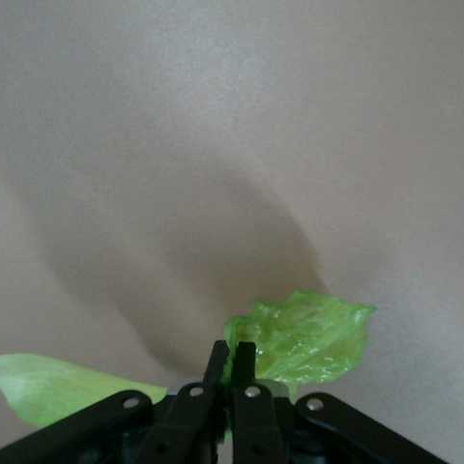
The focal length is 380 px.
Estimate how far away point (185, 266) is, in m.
0.231
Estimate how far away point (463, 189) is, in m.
0.220
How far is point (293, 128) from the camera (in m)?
0.217
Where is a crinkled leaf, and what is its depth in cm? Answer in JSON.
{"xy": [308, 337], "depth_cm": 17.6}
